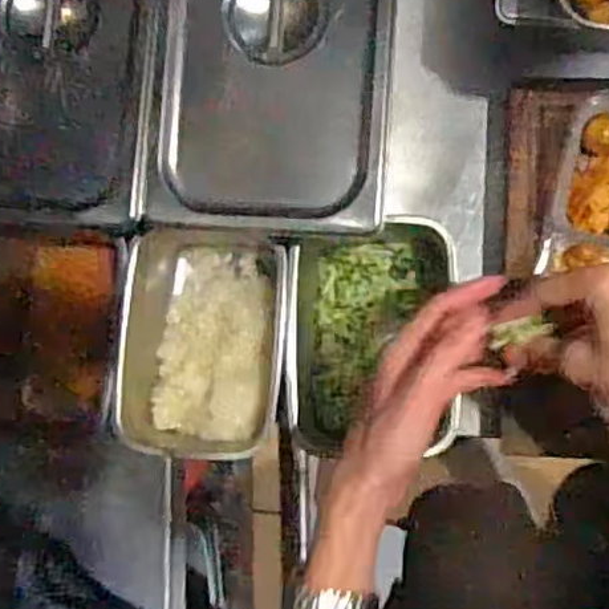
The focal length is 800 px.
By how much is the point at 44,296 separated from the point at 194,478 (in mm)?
212

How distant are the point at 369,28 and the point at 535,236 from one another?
211 millimetres

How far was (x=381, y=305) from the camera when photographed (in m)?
0.69

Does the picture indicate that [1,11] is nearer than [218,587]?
Yes

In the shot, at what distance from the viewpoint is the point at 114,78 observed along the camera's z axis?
25.94 inches

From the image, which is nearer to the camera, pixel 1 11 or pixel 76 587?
pixel 1 11

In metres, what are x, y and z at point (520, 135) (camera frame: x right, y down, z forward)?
(0.175, -0.136, 0.626)

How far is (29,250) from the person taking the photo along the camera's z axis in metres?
0.72

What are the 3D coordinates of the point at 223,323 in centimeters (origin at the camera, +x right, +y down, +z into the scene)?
(-6.9, 1.5, 70.7)

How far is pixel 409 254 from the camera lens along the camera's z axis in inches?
27.06

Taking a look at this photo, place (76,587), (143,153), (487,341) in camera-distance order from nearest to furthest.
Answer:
(487,341) < (143,153) < (76,587)

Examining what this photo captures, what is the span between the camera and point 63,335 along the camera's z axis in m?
0.75

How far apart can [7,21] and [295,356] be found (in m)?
0.34

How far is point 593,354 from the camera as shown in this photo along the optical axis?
1.422ft

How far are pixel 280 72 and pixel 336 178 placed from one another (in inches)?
3.52

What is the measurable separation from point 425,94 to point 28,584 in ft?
1.80

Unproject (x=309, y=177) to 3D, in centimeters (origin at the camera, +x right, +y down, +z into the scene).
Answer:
(0.4, -9.2, 57.1)

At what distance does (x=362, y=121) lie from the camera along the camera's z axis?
549 millimetres

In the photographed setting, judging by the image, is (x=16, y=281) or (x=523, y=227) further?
(x=16, y=281)

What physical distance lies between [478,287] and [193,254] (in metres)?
0.30

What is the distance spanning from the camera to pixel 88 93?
0.66 meters

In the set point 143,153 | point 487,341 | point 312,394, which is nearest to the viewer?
point 487,341

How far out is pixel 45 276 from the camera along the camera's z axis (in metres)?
0.73
